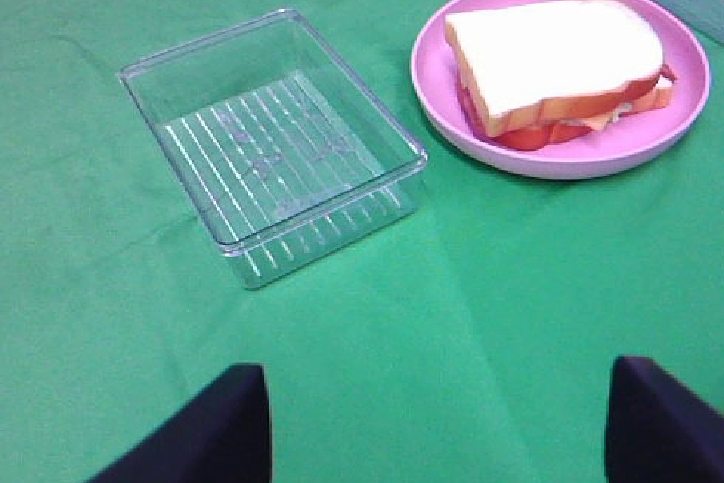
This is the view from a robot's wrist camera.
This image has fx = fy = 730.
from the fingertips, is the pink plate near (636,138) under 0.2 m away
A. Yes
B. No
B.
